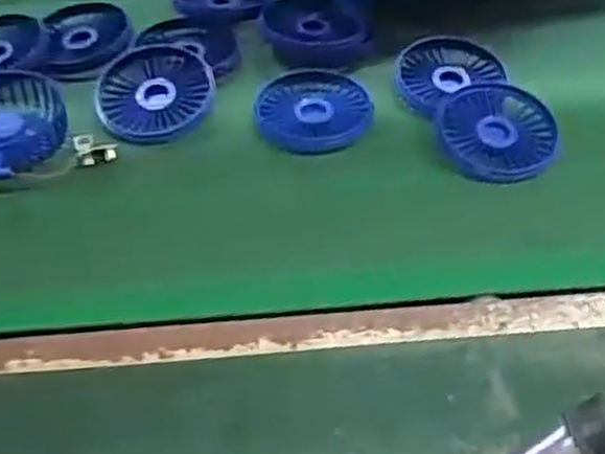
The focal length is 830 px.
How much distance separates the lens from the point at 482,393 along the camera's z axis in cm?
44.3

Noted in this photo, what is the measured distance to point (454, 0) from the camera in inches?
31.48

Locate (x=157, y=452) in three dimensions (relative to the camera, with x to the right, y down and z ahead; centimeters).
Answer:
(-7.3, 11.4, 42.3)

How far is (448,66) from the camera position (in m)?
0.643

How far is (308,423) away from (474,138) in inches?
9.91

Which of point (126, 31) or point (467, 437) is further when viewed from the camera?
point (126, 31)

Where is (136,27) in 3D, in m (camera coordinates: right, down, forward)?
(-0.137, -0.164, 0.689)

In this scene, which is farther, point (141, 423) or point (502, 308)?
point (502, 308)

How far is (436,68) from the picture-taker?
64.1cm

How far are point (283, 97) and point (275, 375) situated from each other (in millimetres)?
244

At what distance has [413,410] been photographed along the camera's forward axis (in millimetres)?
433

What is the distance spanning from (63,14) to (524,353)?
460 millimetres

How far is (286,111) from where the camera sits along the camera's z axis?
0.614 m

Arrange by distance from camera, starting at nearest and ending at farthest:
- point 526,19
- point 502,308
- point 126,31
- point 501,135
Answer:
point 502,308 < point 501,135 < point 126,31 < point 526,19

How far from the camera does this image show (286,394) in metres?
0.447

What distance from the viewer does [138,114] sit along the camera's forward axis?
61.4 centimetres

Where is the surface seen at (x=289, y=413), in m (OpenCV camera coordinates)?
(-0.007, 0.098, 0.439)

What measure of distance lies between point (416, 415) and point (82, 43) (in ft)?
1.396

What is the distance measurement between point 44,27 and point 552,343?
1.528 feet

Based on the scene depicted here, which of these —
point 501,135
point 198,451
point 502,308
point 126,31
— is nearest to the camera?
point 198,451

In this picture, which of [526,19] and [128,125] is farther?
[526,19]

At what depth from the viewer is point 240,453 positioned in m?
0.424

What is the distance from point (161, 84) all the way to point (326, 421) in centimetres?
30.8
